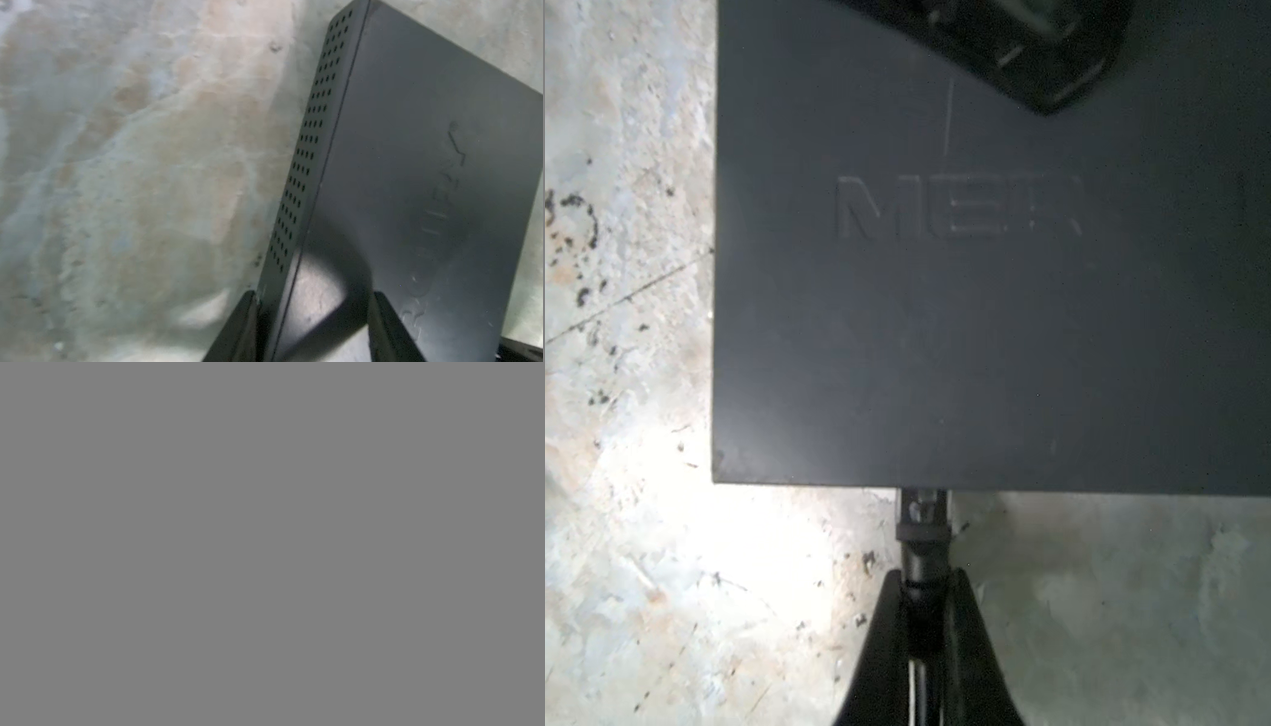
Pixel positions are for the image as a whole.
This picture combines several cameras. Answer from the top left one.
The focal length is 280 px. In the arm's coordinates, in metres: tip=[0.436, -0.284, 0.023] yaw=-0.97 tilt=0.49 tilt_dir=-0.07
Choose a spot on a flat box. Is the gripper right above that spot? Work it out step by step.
Flat box: at (414, 147)
Where the gripper would land: (308, 306)
Error right in the picture ≈ 0.038 m
Error up in the picture ≈ 0.049 m
Picture right, in the arm's axes = (cos(yaw), sin(yaw)) = (cos(-0.97), sin(-0.97)) = (0.565, -0.825)
Picture up, in the arm's axes = (-sin(yaw), cos(yaw)) = (0.825, 0.565)
Move = error right × picture right + error up × picture up = 0.038 × (0.565, -0.825) + 0.049 × (0.825, 0.565) = (0.062, -0.004) m
Target = tip + move = (0.436, -0.284) + (0.062, -0.004) = (0.498, -0.288) m
Distance to move = √(0.062² + (-0.004)²) = 0.062 m
Lined up (within 0.02 m)? 0.062 ≥ 0.02, so no
